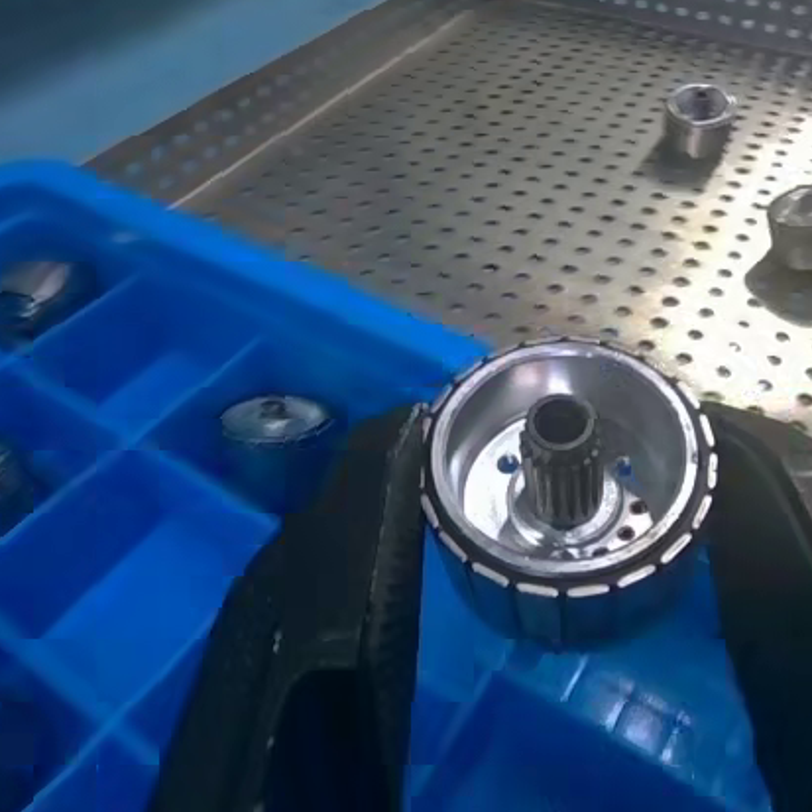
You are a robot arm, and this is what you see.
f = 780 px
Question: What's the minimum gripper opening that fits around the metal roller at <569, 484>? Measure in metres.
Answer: 0.034

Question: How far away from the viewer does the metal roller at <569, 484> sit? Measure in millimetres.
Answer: 90

